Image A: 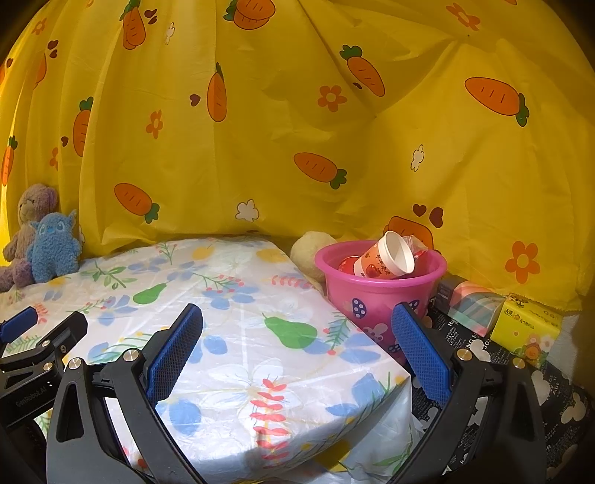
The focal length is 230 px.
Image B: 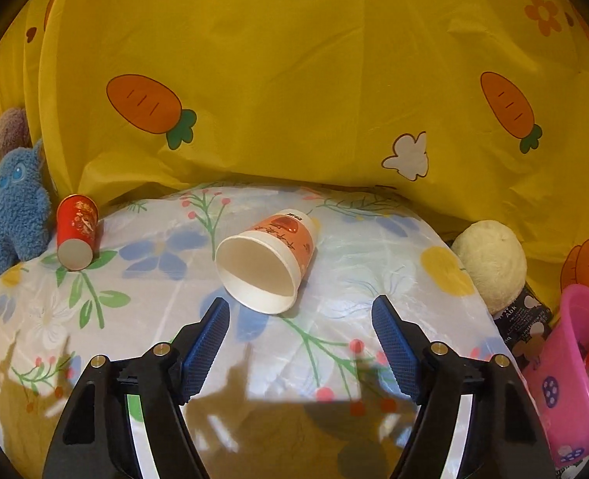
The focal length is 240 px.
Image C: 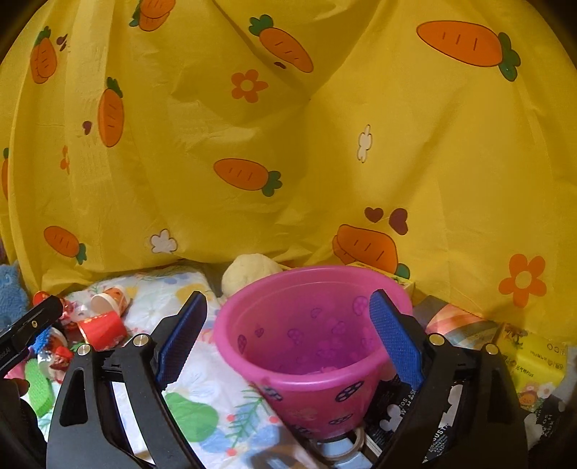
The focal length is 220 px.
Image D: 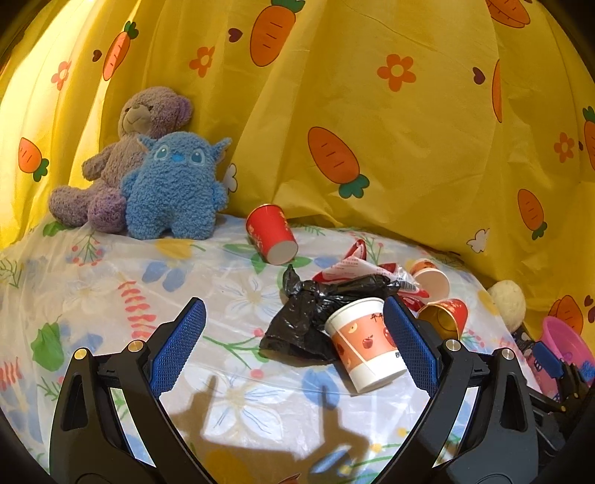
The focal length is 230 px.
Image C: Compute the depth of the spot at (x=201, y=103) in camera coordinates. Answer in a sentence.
The spot at (x=201, y=103) lies at roughly 442 mm from the camera.
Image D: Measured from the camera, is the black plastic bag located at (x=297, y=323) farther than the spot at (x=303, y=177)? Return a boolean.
False
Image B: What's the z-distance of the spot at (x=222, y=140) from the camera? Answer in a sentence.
The spot at (x=222, y=140) sits 279 mm from the camera.
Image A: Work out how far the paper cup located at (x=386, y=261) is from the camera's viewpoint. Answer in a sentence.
The camera is separated from the paper cup located at (x=386, y=261) by 308 mm.
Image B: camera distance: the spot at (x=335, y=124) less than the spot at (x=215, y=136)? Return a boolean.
True
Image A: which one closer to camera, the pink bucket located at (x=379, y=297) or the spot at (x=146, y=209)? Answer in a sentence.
Checking the pink bucket located at (x=379, y=297) against the spot at (x=146, y=209), the one with less depth is the pink bucket located at (x=379, y=297).
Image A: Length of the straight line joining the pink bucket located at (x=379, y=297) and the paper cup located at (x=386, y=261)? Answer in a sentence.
Between the pink bucket located at (x=379, y=297) and the paper cup located at (x=386, y=261), the distance is 54 mm.
